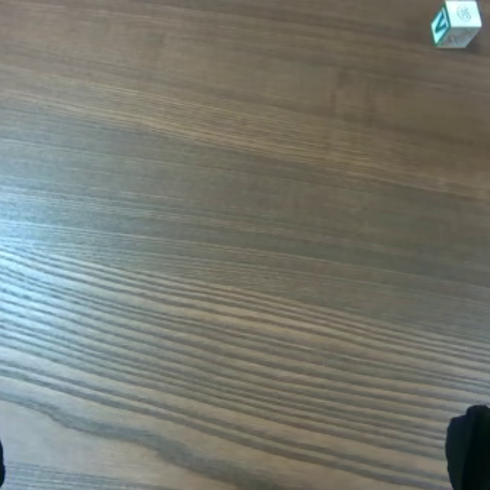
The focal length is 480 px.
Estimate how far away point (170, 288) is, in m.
0.371
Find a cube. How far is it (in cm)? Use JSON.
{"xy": [457, 22], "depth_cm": 42.7}
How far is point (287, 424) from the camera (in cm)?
35.2
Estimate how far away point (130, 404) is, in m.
0.346
